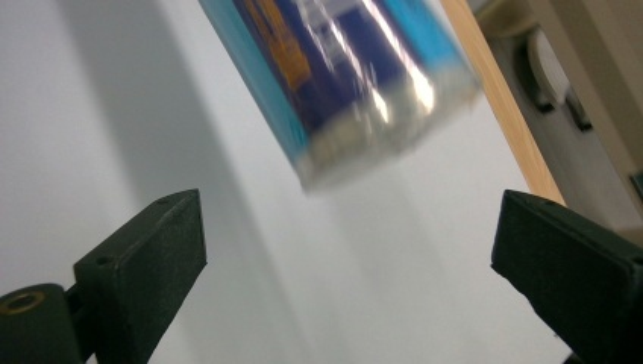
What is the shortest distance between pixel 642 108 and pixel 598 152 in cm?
73.3

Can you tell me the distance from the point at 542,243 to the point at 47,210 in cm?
21.6

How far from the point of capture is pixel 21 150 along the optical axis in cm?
17.3

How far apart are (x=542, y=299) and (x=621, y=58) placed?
1358mm

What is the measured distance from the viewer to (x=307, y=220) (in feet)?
0.770

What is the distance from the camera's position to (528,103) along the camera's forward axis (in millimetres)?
1460

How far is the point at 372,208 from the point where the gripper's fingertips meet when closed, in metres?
0.155

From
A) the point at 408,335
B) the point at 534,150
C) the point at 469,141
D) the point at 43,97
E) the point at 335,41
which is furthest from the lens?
the point at 534,150

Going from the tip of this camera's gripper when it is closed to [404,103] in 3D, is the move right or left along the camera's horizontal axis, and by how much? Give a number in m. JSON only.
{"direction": "right", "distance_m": 0.019}

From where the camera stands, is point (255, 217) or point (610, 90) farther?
point (610, 90)

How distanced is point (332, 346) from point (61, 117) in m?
0.215

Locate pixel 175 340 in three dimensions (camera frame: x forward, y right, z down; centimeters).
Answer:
(17.9, -7.9, 8.7)

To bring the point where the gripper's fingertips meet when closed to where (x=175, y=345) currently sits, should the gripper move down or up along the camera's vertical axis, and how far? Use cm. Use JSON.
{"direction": "down", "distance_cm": 8.2}

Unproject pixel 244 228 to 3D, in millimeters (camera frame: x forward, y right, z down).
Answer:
(213, -49, 30)

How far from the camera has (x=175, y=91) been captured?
0.219 metres

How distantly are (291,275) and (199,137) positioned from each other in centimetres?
11.0

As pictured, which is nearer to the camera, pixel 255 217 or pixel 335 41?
pixel 335 41

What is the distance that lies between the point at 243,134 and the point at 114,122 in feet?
0.256

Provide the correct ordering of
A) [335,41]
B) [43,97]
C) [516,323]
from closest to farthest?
1. [335,41]
2. [43,97]
3. [516,323]

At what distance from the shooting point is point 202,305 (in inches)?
7.46

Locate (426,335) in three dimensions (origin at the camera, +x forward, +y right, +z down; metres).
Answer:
(0.252, 0.081, 0.119)

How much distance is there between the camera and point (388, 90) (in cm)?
11.0

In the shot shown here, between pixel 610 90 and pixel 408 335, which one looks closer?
pixel 408 335

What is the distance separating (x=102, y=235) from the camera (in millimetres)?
178

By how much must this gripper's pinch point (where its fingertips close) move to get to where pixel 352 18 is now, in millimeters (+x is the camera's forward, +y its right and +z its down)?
(1, 2, -63)

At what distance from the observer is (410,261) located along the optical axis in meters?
0.265

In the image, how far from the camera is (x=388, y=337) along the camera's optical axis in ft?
0.778
